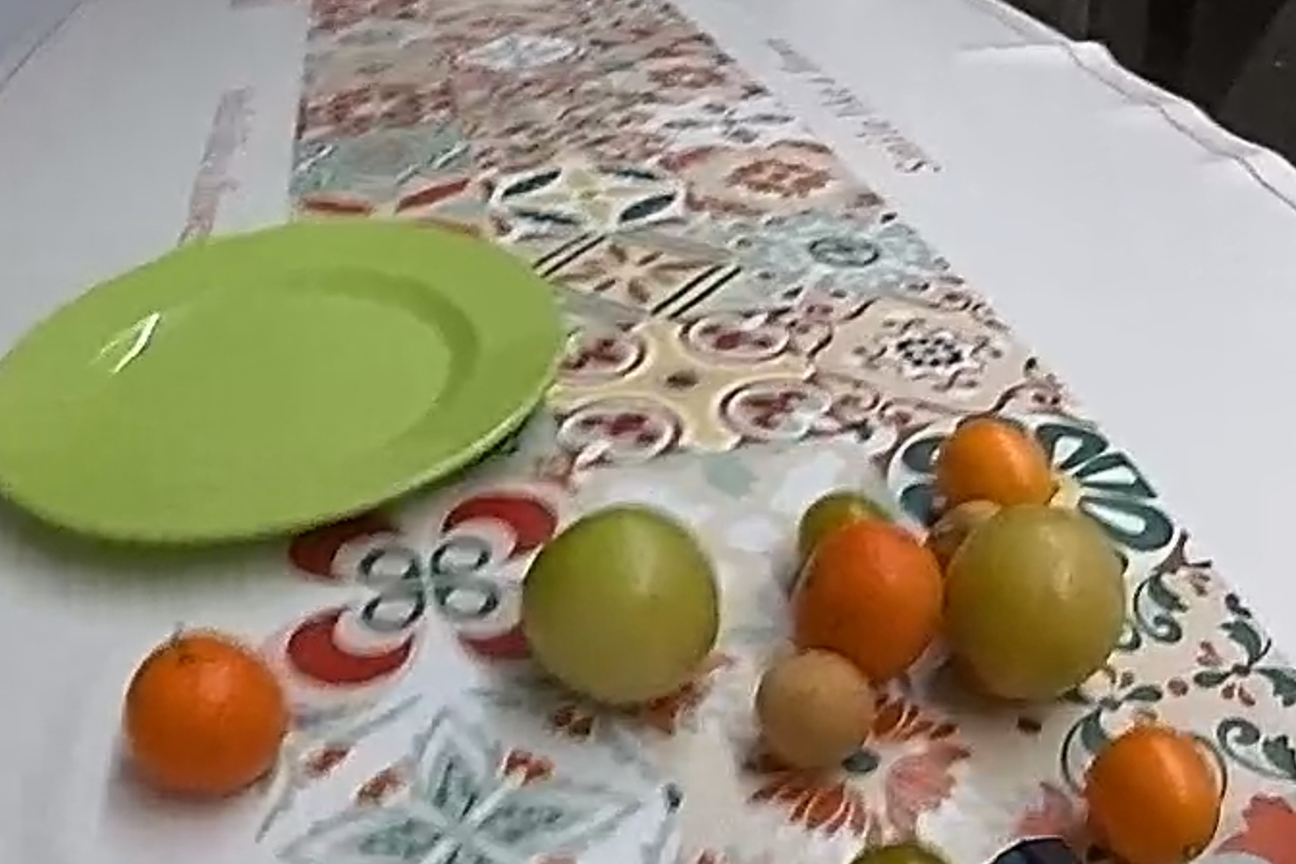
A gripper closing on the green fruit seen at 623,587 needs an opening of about 4.7 cm.
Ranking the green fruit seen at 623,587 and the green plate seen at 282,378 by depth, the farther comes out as the green plate.
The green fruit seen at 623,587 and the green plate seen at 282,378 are 20.7 cm apart.
